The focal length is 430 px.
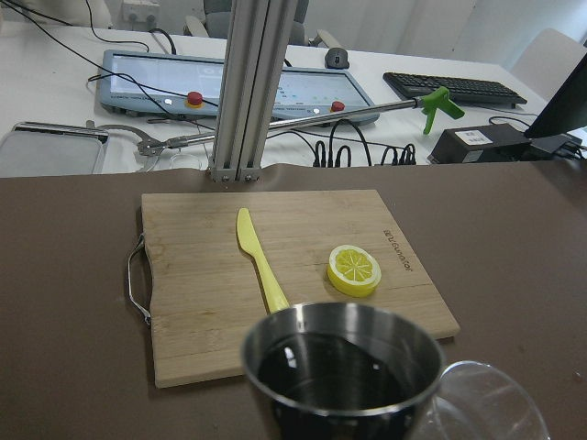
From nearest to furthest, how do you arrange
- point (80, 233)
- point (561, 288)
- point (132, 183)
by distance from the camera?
1. point (80, 233)
2. point (132, 183)
3. point (561, 288)

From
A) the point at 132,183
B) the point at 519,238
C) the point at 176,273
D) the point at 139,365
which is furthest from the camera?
the point at 519,238

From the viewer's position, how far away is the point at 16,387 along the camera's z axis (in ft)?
1.143

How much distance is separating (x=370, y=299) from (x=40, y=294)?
0.337 meters

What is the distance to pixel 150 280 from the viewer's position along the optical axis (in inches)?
17.53

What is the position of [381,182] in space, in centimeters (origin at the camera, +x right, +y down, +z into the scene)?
(13.7, -6.3, 67.4)

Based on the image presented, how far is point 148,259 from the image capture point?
458 mm

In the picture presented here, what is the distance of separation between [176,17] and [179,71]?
62.66 inches

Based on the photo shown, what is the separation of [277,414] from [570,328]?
0.492 meters

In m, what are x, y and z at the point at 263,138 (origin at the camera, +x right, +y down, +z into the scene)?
(-0.039, -0.109, 0.553)

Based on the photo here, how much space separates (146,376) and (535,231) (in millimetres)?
609

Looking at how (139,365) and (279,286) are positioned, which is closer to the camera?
(139,365)

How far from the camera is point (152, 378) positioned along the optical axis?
14.92 inches

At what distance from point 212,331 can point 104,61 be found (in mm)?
725

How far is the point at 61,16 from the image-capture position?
1.062 meters

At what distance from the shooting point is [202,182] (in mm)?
570

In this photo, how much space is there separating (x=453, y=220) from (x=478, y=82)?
0.874 meters

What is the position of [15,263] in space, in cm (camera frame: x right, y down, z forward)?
(-28.0, 4.1, 42.7)

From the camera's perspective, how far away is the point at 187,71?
0.931 meters

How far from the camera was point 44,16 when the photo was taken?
3.376 ft

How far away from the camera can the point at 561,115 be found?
86.3 centimetres

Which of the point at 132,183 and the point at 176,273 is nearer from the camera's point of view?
the point at 176,273

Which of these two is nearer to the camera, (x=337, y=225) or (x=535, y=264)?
(x=337, y=225)
